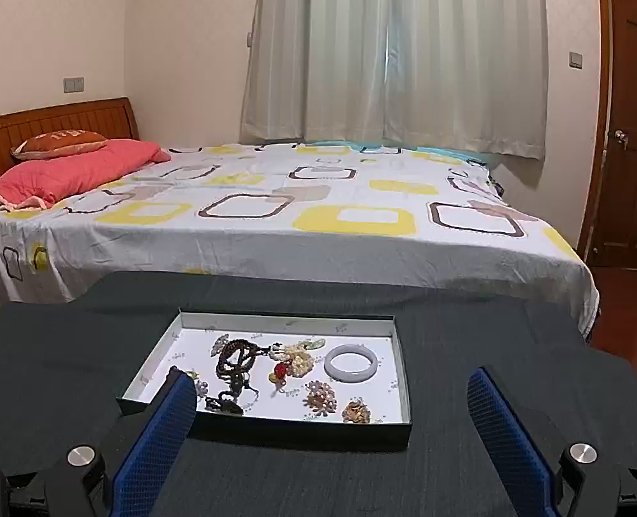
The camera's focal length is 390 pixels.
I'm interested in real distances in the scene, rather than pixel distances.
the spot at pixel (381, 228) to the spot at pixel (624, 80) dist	2.0m
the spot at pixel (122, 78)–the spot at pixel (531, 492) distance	2.8m
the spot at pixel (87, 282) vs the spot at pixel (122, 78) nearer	the spot at pixel (87, 282)
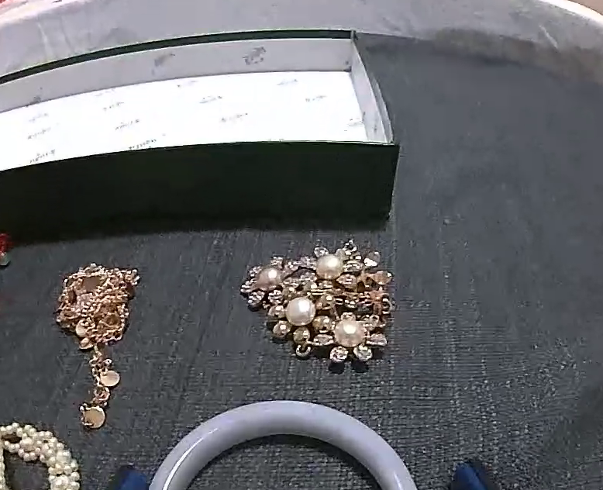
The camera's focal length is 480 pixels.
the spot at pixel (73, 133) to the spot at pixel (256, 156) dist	0.2m
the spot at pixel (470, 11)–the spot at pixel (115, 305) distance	0.5m
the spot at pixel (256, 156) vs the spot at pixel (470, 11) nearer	the spot at pixel (256, 156)
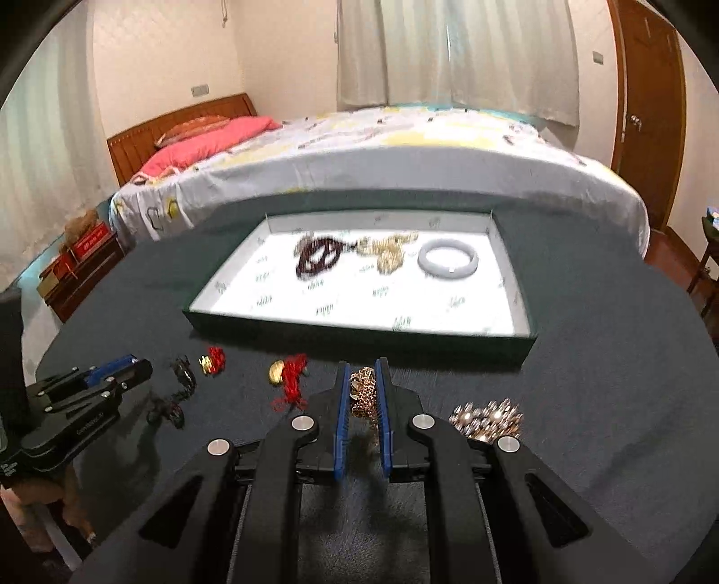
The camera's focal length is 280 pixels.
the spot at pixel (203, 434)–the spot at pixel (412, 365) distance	0.2m
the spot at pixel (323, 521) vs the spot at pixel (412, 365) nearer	the spot at pixel (323, 521)
